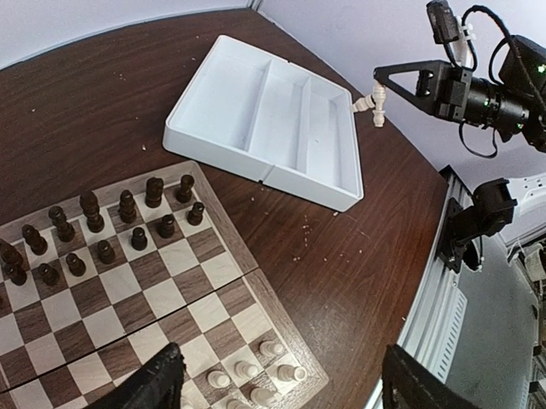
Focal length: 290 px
If I'm looking through this camera, how far away is the spot at (x=173, y=90)? (Unit: inches) Return JSON.

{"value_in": 15.2}

How far is the spot at (x=217, y=192) from where the picture was taken? (Unit: inches) Return JSON.

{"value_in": 13.4}

Assess if the spot at (x=442, y=107) is at a larger distance from the camera than the spot at (x=159, y=141). Return JSON.

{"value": false}

Along the viewing direction, how far away is the spot at (x=219, y=67)? (Unit: inches) Return JSON.

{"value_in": 17.7}

What distance separates the spot at (x=392, y=267) from the camera? (Unit: inches) Return JSON.

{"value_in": 16.0}

Distance of the spot at (x=50, y=289) from camera < 6 in? Return JSON.

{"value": false}

